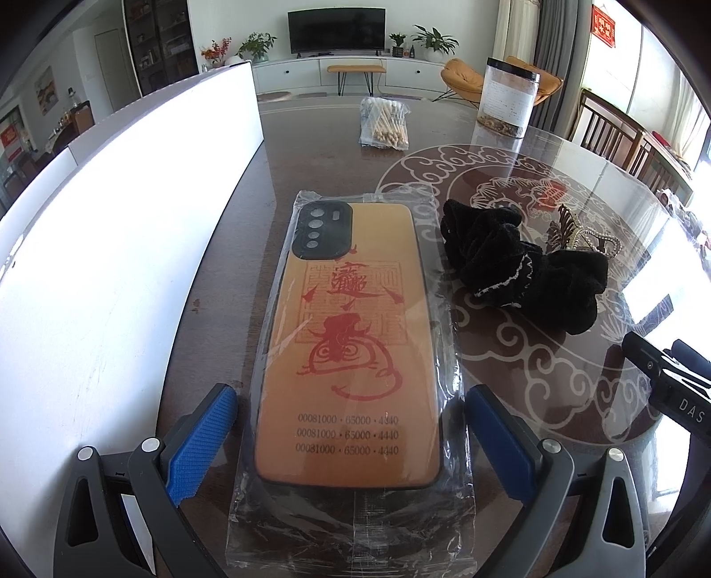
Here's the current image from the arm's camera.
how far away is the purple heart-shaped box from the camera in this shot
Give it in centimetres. purple heart-shaped box not found
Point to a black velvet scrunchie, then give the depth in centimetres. (524, 263), 11.0 cm
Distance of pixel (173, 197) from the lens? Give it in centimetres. 12.0
